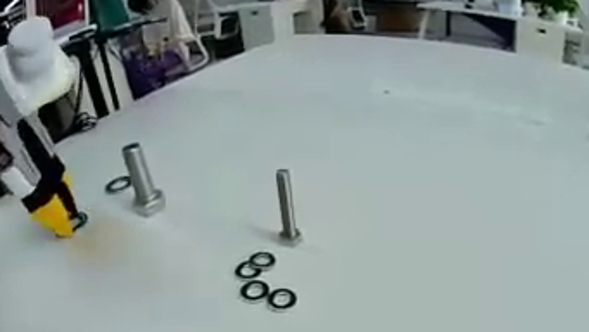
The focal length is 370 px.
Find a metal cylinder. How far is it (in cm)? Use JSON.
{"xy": [145, 196], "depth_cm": 34.8}
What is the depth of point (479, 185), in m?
0.297
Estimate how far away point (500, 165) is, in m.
0.319
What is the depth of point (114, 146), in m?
0.528
